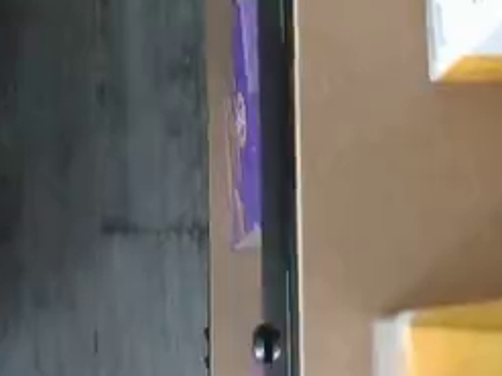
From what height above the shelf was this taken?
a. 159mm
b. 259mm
b.
